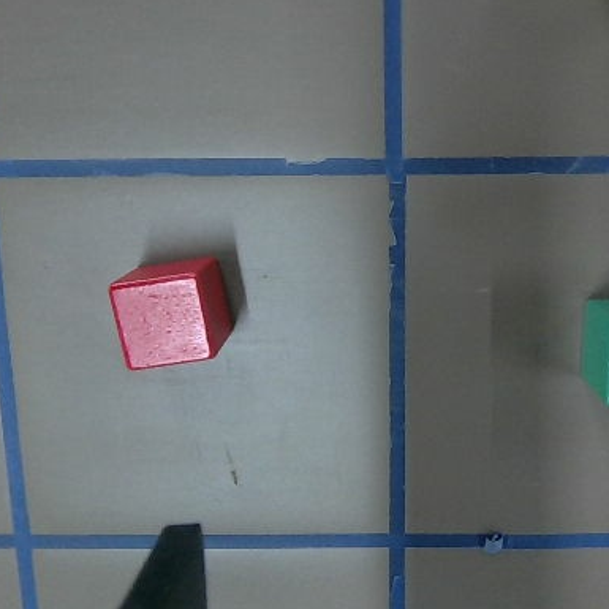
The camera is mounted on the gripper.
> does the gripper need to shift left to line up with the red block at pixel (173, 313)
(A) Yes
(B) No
A
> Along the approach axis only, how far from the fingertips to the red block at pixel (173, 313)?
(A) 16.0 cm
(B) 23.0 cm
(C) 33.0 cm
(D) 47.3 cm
B
